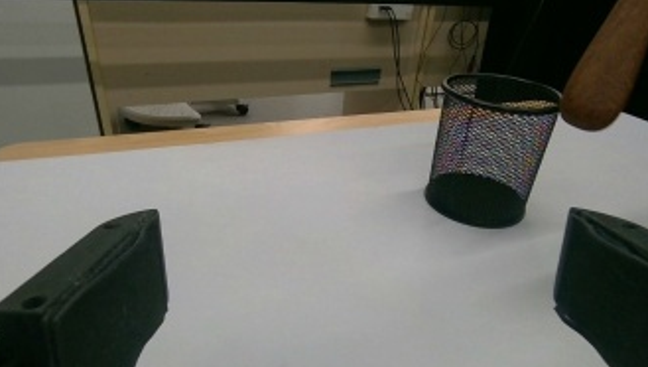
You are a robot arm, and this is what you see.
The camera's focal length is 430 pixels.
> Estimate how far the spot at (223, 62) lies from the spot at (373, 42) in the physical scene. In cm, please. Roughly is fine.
about 55 cm
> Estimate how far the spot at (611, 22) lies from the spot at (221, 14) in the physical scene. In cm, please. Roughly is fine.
about 130 cm
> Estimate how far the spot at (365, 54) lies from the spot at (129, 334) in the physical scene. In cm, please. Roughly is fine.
about 163 cm
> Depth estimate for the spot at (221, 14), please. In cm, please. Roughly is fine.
about 135 cm
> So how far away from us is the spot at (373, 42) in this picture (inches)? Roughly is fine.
about 63 in
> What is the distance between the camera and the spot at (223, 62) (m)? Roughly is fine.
about 1.43 m
